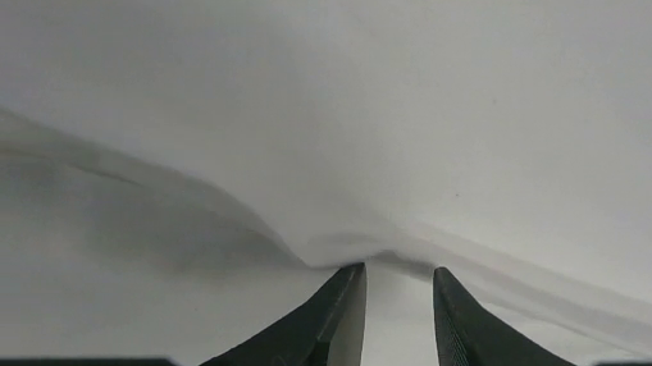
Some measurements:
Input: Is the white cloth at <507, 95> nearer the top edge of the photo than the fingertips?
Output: yes
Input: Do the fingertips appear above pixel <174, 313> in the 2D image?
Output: yes
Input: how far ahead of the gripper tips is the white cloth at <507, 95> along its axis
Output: 4.3 centimeters
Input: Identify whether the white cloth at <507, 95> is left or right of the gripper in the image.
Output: right
